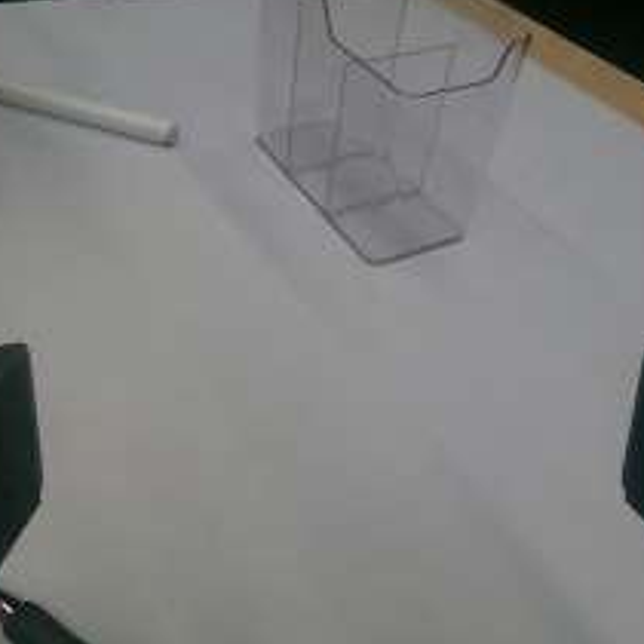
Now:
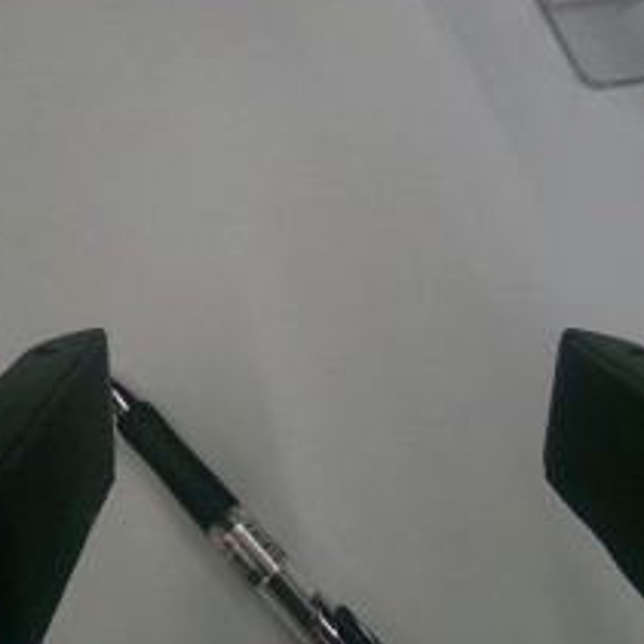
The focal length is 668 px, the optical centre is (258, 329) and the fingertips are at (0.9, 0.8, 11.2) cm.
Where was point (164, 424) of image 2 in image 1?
[49, 620]
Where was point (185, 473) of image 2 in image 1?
out of view
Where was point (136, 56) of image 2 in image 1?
out of view
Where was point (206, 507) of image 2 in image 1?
out of view
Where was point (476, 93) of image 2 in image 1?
[287, 284]
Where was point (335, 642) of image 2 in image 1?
out of view
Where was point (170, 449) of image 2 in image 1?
[56, 640]
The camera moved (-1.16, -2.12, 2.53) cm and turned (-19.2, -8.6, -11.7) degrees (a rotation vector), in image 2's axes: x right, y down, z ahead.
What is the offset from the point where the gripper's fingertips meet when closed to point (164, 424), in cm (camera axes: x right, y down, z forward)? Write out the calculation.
In image 1: (49, 620)
Lens distortion: small
With the camera's turn undone = (49, 620) rotated by (19.2, 8.6, 11.7) degrees = (139, 342)
Parallax in y = 342 - 424 = -82 px
Pixels from centre = 342 - 329 = 13 px
Depth = (focal length * move down - pixels from centre * move ahead) / parallax = (668 * (-2.12) - 13 * 2.53) / (-82) = (-1416.16 - 32.89) / (-82) = -1449.05 / (-82) = 17.7 cm
Right of the camera = (x - centre x) * depth / focal length = (164 - 258) * 17.7 / 668 = -2.5 cm
Down from the camera = (y - centre y) * depth / focal length = (424 - 329) * 17.7 / 668 = 2.5 cm
From the fingertips = (right, down, depth) - fingertips = (-2.5, 2.5, 17.7) - (0.9, 0.8, 11.2) = (-3.4, 1.7, 6.5) cm
Between the fingers? no
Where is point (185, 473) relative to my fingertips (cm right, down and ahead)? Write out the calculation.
In image 1: out of view, so can't triangulate
Estimated depth: about 17.4 cm
Right of the camera = (x - centre x) * depth / focal length = (185 - 258) * 17.4 / 668 = -1.9 cm
Down from the camera = (y - centre y) * depth / focal length = (473 - 329) * 17.4 / 668 = 3.8 cm
From the fingertips = (right, down, depth) - fingertips = (-1.9, 3.8, 17.4) - (0.9, 0.8, 11.2) = (-2.8, 3.0, 6.2) cm
Between the fingers? no
